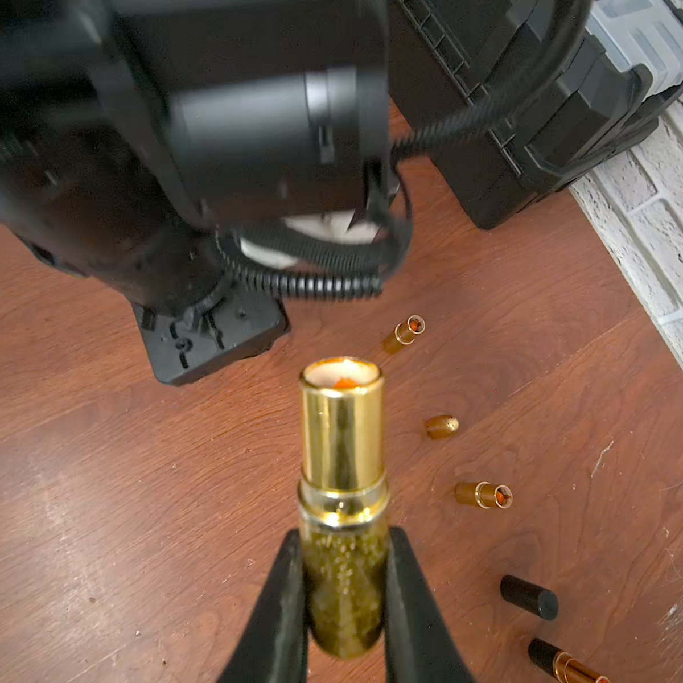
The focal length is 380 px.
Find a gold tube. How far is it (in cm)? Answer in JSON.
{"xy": [333, 587], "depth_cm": 6.9}
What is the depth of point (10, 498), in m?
0.268
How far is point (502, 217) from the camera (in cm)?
42.9
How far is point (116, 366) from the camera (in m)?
0.309
